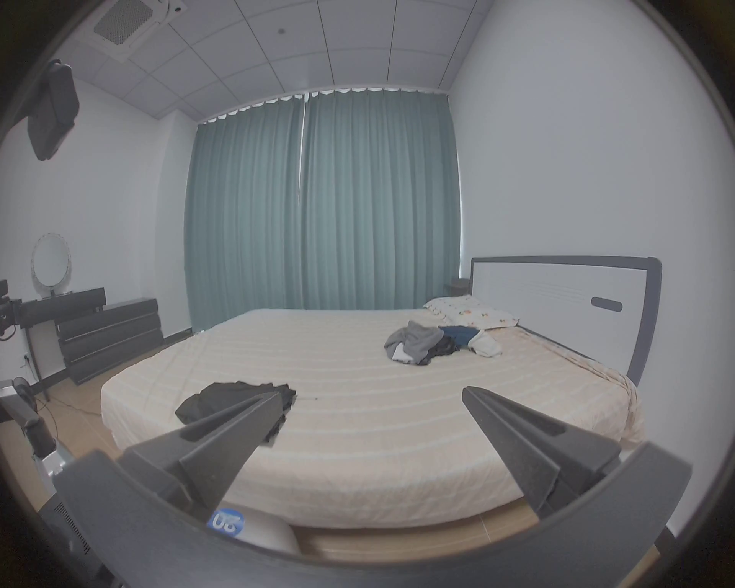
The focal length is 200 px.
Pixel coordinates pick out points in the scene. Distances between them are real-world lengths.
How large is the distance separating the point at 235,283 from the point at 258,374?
1.801 meters

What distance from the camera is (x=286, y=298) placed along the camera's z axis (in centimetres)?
202.3

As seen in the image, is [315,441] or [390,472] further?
[315,441]

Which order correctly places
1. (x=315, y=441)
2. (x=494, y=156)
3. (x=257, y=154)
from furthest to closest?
(x=257, y=154)
(x=494, y=156)
(x=315, y=441)

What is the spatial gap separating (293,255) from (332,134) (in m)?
1.395

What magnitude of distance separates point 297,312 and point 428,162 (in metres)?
1.992

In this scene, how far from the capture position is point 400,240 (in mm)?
1942

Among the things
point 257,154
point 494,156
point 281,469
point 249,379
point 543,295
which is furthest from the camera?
point 257,154

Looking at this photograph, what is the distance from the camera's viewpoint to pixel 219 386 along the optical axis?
52.1 centimetres

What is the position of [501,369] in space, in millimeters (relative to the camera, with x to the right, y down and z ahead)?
(515, 288, 648)

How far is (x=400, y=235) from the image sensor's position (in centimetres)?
193.4

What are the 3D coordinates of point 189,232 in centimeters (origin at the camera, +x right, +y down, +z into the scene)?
(-225.1, -78.5, 191.7)

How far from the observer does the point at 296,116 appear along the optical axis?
1717 mm

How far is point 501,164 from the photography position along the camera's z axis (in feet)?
3.700

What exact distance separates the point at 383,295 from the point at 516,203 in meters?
1.419

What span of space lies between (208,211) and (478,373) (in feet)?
9.606

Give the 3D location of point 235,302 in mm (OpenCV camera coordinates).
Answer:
(-1524, 100, 2043)

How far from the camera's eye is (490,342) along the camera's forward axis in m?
0.761

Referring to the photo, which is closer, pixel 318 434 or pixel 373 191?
pixel 318 434

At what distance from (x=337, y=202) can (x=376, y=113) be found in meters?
1.158

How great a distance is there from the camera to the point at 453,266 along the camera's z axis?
2.002m

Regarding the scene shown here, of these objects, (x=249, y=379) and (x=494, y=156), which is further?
(x=494, y=156)

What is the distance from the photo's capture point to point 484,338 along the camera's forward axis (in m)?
0.773
